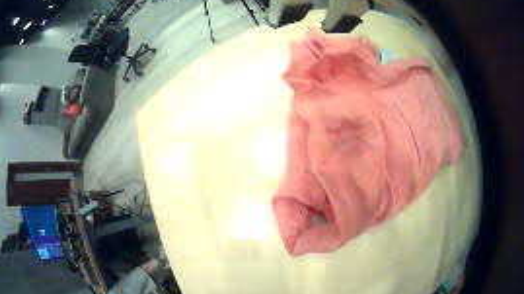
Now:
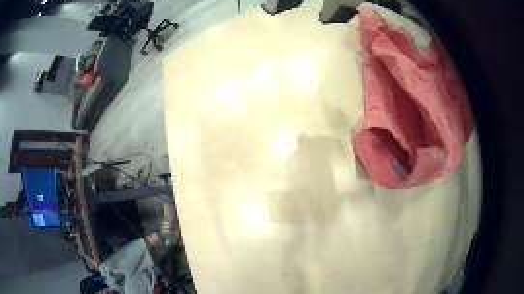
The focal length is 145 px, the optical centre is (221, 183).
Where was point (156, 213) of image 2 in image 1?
[154, 238]
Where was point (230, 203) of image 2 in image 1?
[201, 246]
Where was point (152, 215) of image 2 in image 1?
[151, 240]
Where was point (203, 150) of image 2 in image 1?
[176, 204]
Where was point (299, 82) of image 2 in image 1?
[242, 143]
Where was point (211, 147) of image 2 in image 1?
[181, 202]
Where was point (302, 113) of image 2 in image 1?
[246, 174]
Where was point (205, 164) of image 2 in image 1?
[179, 215]
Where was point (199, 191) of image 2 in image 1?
[178, 236]
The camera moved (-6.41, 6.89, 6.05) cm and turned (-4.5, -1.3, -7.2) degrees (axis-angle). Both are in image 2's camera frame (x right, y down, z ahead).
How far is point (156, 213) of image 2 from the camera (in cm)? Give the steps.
In image 1: (154, 238)
Lens distortion: too large to triangulate
Estimated depth ≈ 143.3 cm
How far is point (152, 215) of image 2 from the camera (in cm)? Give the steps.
In image 1: (151, 240)
Lens distortion: too large to triangulate
Estimated depth ≈ 146.8 cm
